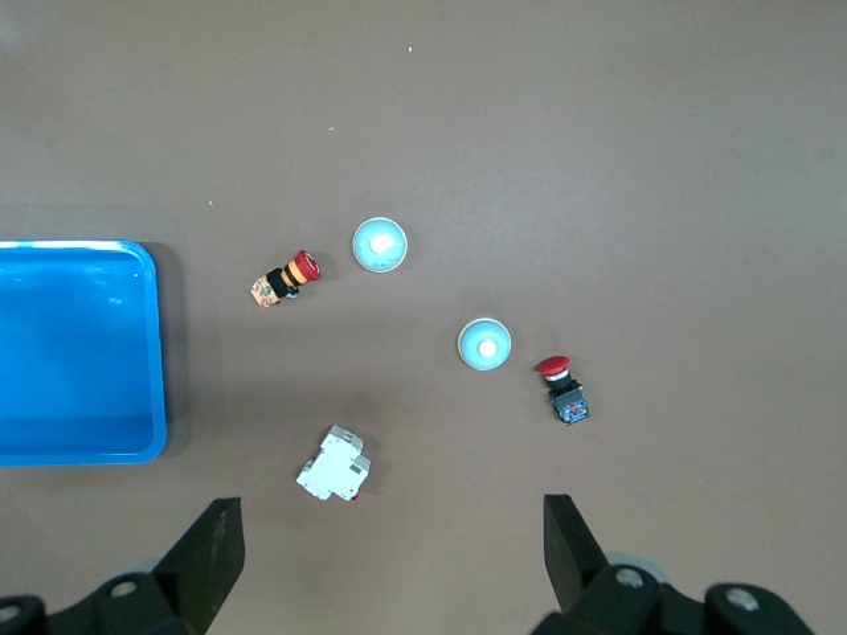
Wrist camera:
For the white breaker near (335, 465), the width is 6 cm.
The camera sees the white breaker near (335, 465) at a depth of 60 cm.
